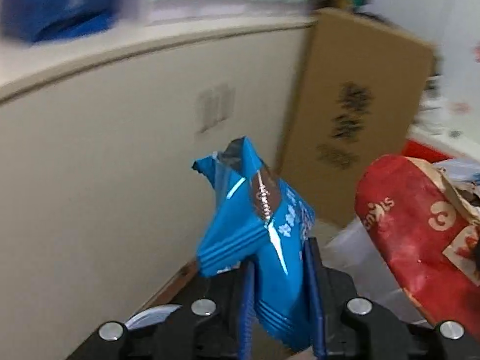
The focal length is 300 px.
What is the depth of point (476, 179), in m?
0.387
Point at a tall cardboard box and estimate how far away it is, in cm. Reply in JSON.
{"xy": [367, 70], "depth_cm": 96.7}
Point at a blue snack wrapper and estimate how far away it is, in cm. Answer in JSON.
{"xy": [263, 220], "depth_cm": 10.4}
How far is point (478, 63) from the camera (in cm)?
131.1
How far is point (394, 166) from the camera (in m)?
0.161
